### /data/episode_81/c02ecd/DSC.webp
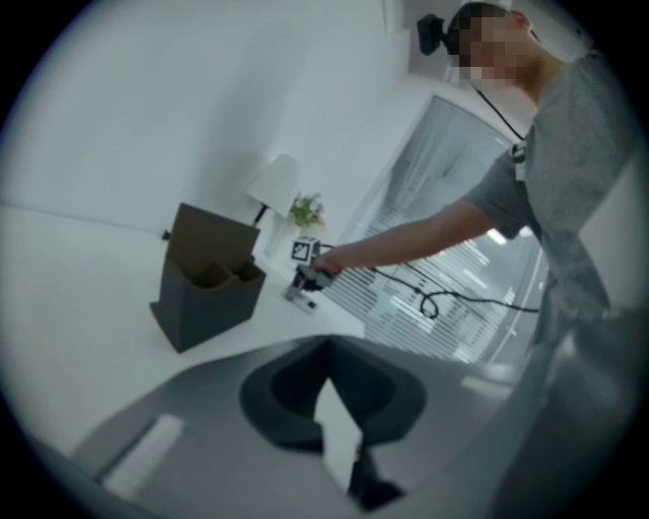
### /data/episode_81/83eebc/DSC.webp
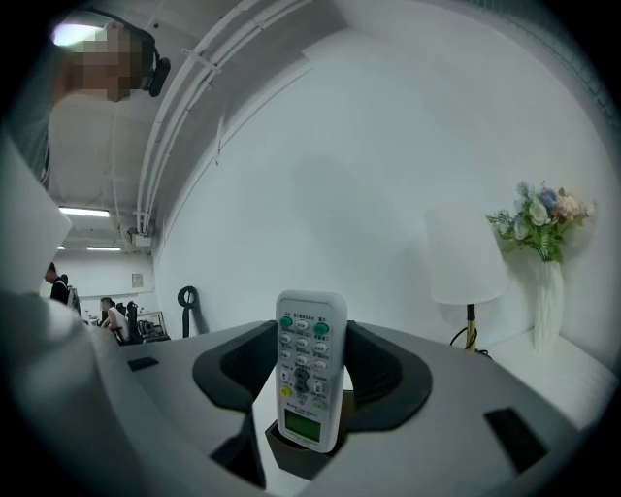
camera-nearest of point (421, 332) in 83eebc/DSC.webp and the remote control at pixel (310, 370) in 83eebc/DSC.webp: The remote control at pixel (310, 370) in 83eebc/DSC.webp
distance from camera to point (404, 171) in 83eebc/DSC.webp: 0.339 m
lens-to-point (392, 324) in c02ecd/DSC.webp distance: 0.689 m
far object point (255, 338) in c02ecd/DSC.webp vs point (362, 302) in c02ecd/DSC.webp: Point (362, 302) in c02ecd/DSC.webp
